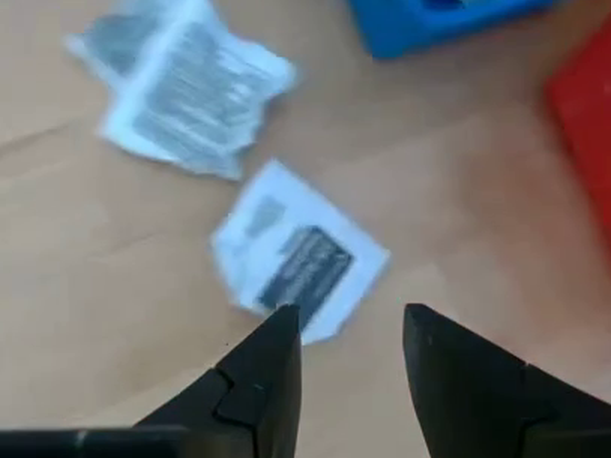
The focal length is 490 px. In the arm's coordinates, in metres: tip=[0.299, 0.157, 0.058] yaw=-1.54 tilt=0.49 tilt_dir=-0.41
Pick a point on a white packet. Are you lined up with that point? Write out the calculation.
White packet: at (297, 259)
Where the gripper would land: (294, 306)
Offset right in the picture ≈ 0.000 m
Offset up in the picture ≈ 0.016 m
Picture right, in the arm's axes = (cos(yaw), sin(yaw)) = (cos(-1.54), sin(-1.54)) = (0.031, -1.000)
Picture up, in the arm's axes = (-sin(yaw), cos(yaw)) = (1.000, 0.031)
Move = offset right × picture right + offset up × picture up = 0.000 × (0.031, -1.000) + 0.016 × (1.000, 0.031) = (0.016, 0.000) m
Target = tip + move = (0.299, 0.157) + (0.016, 0.000) = (0.315, 0.157) m
Length of the move = √(0.016² + 0.000²) = 0.016 m
Lined up (within 0.02 m)? 0.016 < 0.02, so yes
